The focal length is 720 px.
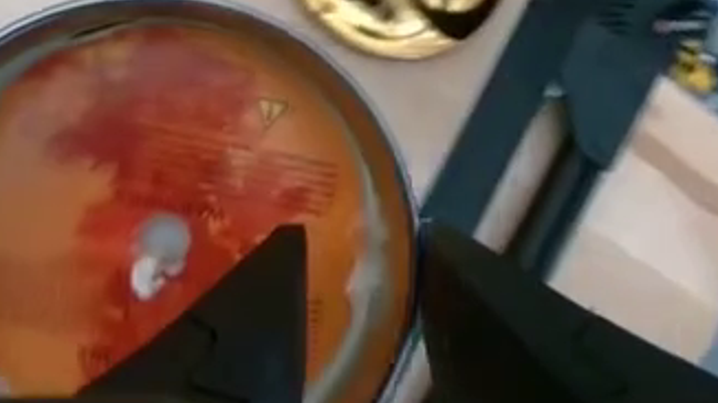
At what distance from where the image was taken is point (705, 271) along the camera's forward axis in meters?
0.382

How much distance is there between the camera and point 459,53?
0.200 meters

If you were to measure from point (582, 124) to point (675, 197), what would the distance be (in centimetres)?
8.0

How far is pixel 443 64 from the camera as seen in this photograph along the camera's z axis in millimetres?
199

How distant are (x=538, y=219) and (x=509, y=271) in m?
0.261

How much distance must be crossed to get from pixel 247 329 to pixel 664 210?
345mm

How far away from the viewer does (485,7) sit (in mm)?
193

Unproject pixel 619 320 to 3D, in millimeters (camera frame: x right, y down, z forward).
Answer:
(127, 57, 369)

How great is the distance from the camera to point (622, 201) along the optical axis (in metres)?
0.367

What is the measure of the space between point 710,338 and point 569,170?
12.3 centimetres

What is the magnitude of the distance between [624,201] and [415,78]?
209mm

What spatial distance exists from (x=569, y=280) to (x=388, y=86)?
7.94 inches

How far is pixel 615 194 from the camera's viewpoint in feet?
1.200

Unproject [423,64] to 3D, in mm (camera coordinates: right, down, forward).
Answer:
(18, -38, 198)

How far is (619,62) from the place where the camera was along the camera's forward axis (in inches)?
13.48

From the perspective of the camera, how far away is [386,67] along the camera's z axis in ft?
0.638

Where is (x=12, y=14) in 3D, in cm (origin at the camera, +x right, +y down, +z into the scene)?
(-8.7, -4.7, 16.8)

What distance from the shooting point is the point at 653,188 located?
372 millimetres
